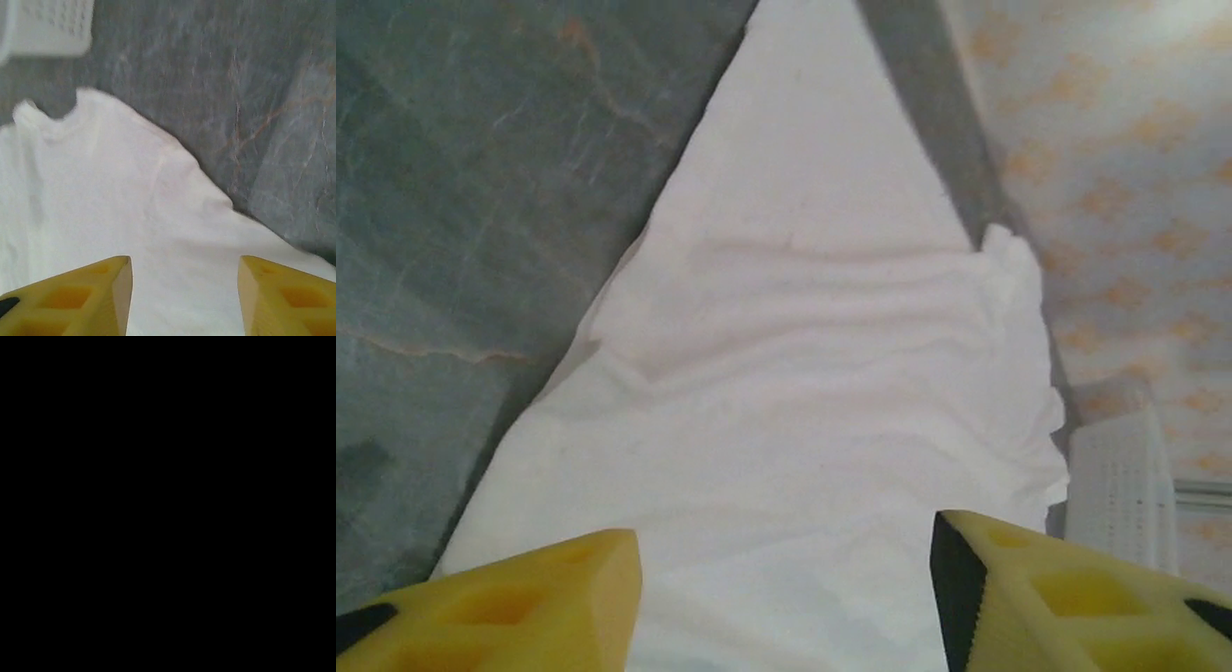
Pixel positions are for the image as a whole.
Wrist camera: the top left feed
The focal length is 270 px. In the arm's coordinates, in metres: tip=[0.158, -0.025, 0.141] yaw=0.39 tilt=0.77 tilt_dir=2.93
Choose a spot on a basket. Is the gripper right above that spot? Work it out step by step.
Basket: at (28, 24)
Where the gripper would land: (299, 207)
Offset right in the image ≈ -0.224 m
Offset up in the image ≈ 0.161 m
Image right, in the arm's axes = (cos(yaw), sin(yaw)) = (cos(0.39), sin(0.39)) = (0.925, 0.380)
Image up, in the arm's axes = (-sin(yaw), cos(yaw)) = (-0.380, 0.925)
Move = offset right * image right + offset up * image up = -0.224 * (0.925, 0.380) + 0.161 * (-0.380, 0.925) = (-0.268, 0.064) m
New position = tip + move = (0.158, -0.025) + (-0.268, 0.064) = (-0.110, 0.039) m
Distance to move = sqrt((-0.268)^2 + 0.064^2) = 0.276 m
Lined up (within 0.02 m)? 0.276 >= 0.02, so no
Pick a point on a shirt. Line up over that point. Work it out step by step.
Shirt: at (98, 189)
Where the gripper would land: (299, 207)
Offset right in the image ≈ -0.236 m
Offset up in the image ≈ -0.006 m (measured parallel to the ground, though from here the point appears above the landing spot)
Image right, in the arm's axes = (cos(yaw), sin(yaw)) = (cos(0.39), sin(0.39)) = (0.925, 0.380)
Image up, in the arm's axes = (-sin(yaw), cos(yaw)) = (-0.380, 0.925)
Move = offset right * image right + offset up * image up = -0.236 * (0.925, 0.380) + (-0.006) * (-0.380, 0.925) = (-0.216, -0.095) m
New position = tip + move = (0.158, -0.025) + (-0.216, -0.095) = (-0.058, -0.120) m
Distance to move = sqrt((-0.216)^2 + (-0.095)^2) = 0.236 m
Lined up already (within 0.02 m)? 0.236 >= 0.02, so no
